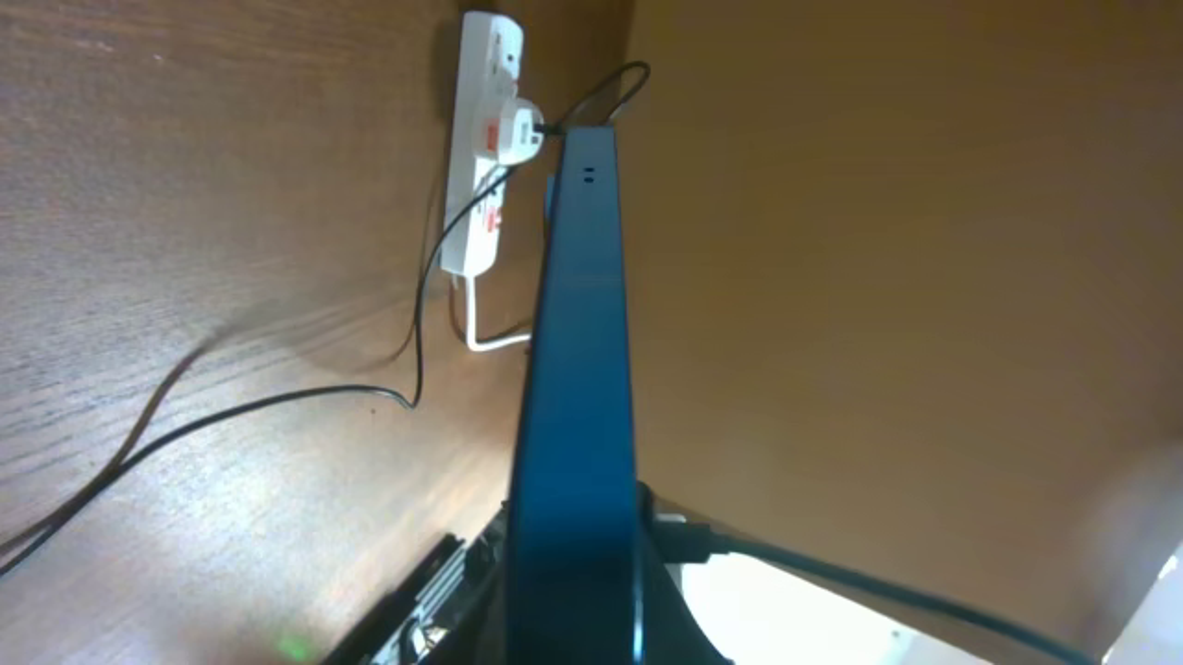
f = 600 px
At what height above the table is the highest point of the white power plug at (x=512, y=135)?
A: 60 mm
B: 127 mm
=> A: 60 mm
